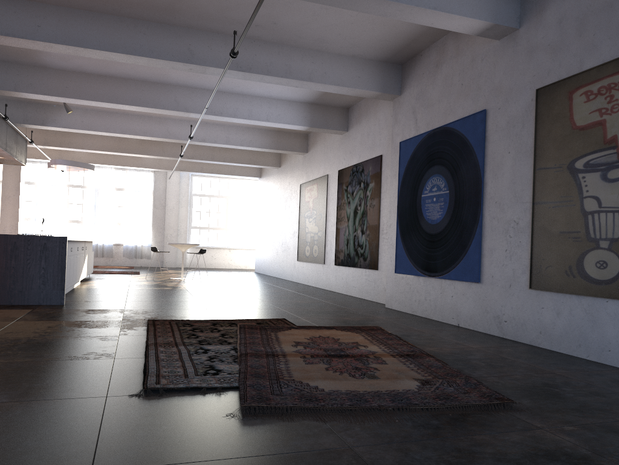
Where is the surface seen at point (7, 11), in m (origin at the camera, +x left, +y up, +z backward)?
(4.13, 2.95, -6.81)

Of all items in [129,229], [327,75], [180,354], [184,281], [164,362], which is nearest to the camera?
[164,362]

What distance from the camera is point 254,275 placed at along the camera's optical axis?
17.3 metres

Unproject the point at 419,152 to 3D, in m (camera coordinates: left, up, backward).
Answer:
(-1.30, 1.38, -8.03)

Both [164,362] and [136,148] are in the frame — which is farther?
[136,148]

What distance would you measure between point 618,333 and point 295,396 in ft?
9.99

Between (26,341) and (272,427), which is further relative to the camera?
(26,341)

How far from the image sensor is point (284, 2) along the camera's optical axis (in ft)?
21.9

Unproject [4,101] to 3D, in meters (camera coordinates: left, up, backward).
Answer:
(7.26, 3.16, -11.85)

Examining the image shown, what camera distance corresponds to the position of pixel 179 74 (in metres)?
9.66

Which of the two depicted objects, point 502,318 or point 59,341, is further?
point 502,318

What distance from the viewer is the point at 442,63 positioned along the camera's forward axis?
24.7 feet

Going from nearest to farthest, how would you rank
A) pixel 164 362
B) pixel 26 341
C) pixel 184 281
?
pixel 164 362 → pixel 26 341 → pixel 184 281

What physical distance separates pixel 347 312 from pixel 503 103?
11.9ft

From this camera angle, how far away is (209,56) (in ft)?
25.2

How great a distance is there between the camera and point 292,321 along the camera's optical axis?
670 centimetres

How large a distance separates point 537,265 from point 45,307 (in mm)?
6202

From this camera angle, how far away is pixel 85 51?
7.25 metres

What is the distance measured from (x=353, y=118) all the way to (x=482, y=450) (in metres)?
9.45

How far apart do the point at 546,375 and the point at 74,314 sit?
17.8 ft

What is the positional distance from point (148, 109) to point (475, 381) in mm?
8690

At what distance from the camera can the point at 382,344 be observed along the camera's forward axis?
518 centimetres

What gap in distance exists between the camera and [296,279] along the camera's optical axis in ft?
48.4
